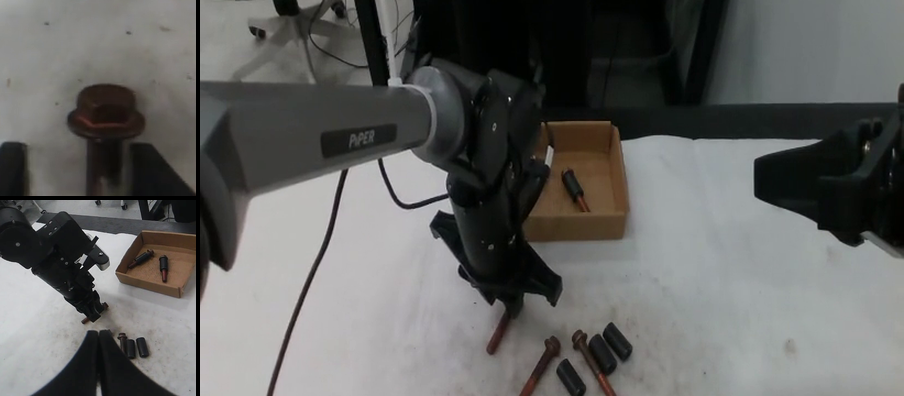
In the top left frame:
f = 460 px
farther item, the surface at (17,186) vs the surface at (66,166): surface at (66,166)
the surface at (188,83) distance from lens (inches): 5
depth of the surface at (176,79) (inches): 5
